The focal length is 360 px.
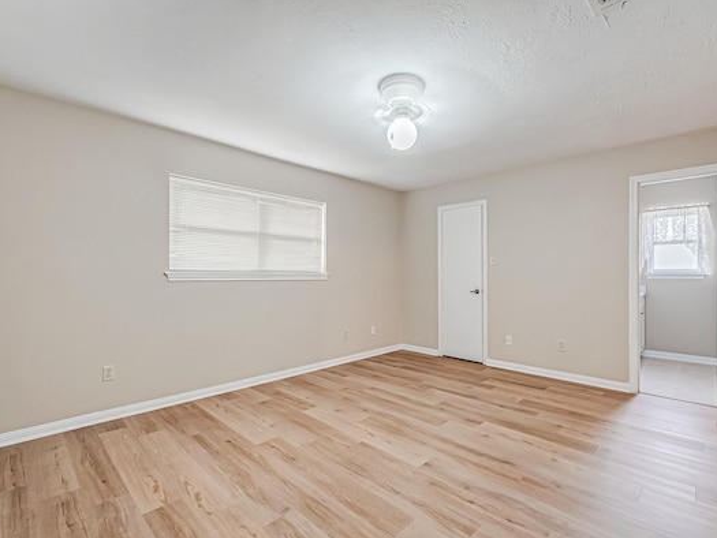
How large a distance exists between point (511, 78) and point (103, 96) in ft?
9.48

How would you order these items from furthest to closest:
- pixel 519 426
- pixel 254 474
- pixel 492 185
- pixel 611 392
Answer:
pixel 492 185
pixel 611 392
pixel 519 426
pixel 254 474

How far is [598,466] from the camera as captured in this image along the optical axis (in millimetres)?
2171

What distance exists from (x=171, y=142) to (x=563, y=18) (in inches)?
125

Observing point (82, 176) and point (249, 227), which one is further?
point (249, 227)

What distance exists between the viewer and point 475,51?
204cm

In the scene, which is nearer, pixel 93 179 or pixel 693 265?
pixel 93 179

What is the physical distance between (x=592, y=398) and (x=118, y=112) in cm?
486

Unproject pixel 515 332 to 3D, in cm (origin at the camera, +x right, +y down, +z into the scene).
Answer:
(195, 78, 439)

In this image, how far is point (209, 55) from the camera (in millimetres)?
2156

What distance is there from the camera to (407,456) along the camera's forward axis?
2.35m

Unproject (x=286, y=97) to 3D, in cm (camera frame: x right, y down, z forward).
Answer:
(-52, -126, 264)

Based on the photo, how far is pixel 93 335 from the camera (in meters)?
2.95

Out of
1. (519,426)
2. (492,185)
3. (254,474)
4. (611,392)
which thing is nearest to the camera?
(254,474)

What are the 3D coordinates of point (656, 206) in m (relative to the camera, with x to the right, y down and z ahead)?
(4.14, -0.87, 4.83)

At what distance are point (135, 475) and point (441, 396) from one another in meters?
2.47

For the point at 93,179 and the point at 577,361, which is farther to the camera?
the point at 577,361

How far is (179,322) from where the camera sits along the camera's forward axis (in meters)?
3.40

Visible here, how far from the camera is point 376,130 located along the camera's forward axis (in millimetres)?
3203

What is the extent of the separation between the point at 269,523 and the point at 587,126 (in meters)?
3.69

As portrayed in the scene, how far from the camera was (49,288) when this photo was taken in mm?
2768

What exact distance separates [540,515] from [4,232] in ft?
12.3

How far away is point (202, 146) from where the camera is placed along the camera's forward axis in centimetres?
355
